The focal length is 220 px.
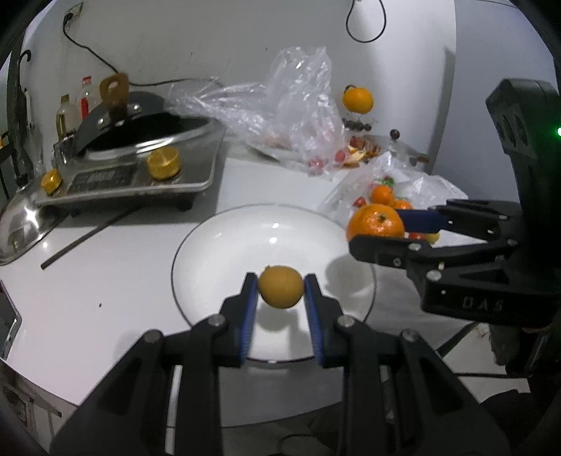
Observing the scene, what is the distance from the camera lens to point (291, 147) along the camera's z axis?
413mm

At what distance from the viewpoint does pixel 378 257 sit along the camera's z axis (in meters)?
0.116

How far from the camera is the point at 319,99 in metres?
0.392

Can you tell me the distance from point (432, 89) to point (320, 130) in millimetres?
796

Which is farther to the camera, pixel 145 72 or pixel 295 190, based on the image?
pixel 145 72

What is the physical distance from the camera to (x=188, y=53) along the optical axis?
439 mm

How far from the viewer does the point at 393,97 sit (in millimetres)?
654

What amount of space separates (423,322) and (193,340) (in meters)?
0.205

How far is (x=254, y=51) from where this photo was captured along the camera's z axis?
1.600 feet

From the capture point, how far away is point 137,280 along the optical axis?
0.180 m

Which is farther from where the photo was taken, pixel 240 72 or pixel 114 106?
pixel 240 72

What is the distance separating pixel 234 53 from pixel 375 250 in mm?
669

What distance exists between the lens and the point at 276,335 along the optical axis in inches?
5.81

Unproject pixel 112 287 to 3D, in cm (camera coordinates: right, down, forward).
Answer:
(-17.2, 6.3, 16.6)

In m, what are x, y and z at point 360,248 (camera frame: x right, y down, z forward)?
(0.052, 0.014, 0.131)

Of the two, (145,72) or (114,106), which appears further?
(145,72)

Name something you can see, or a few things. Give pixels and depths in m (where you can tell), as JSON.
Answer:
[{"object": "chopstick", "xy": [88, 234]}, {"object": "white plate", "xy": [224, 246], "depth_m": 0.217}, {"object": "small yellow-brown fruit", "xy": [281, 291], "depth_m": 0.107}, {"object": "metal lid", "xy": [21, 228]}, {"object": "crumpled plastic bag", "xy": [295, 105], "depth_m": 0.353}, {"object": "wok", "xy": [153, 131], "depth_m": 0.290}]

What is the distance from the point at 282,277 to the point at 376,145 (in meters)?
0.485
